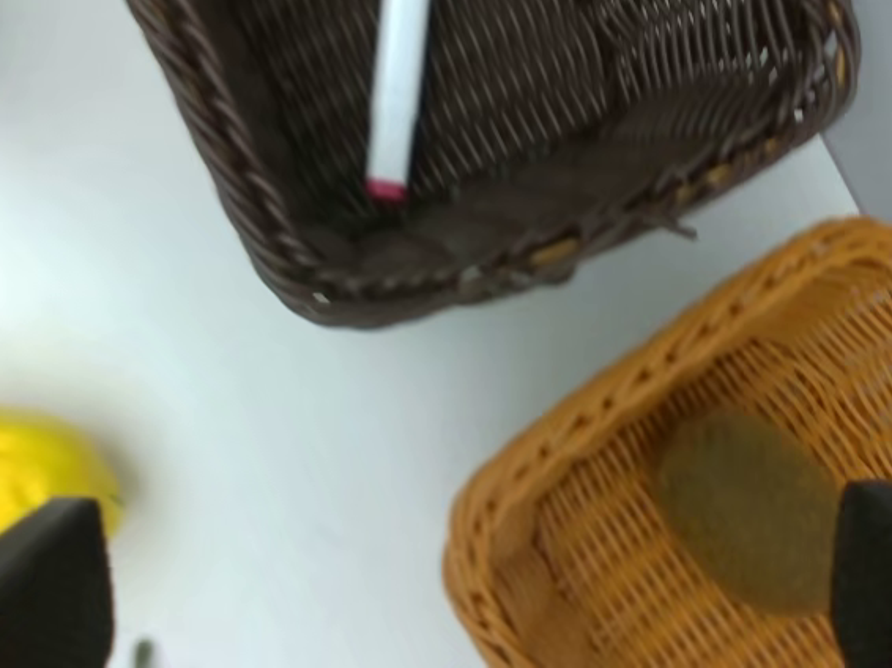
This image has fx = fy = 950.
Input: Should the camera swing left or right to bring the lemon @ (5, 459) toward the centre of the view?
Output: Left.
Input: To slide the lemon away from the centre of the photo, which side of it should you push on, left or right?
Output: Right.
